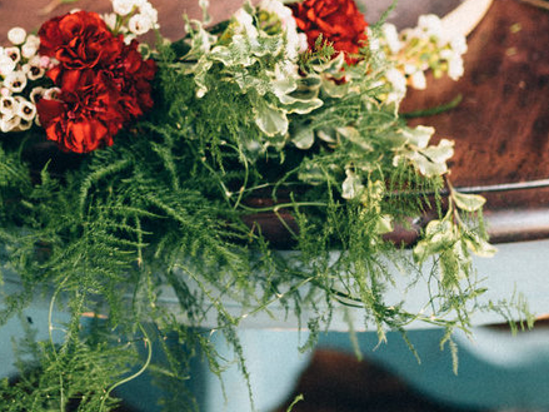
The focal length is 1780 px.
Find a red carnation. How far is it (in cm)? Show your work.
Position in the image: (90, 82)
Endpoints: (85, 9), (94, 149)
Apparent size = √((94 - 85)² + (149 - 9)²) = 140 px
Real size ≈ 6.3 cm
Depth = focal length · real size / apparent size = 1780 · 6.3 / 140 = 80.1 cm
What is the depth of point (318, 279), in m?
0.79
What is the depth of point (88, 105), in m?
0.79
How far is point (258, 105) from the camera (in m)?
0.78
